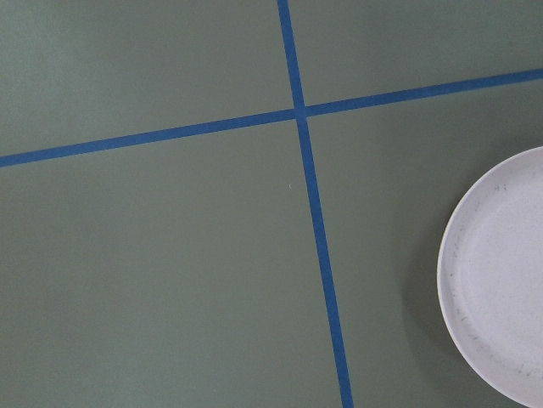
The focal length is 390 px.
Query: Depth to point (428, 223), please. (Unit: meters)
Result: 0.365 m.
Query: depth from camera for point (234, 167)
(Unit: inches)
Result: 14.6 in.
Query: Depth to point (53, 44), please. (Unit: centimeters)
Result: 37.9 cm.
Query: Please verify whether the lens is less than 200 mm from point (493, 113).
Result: No.
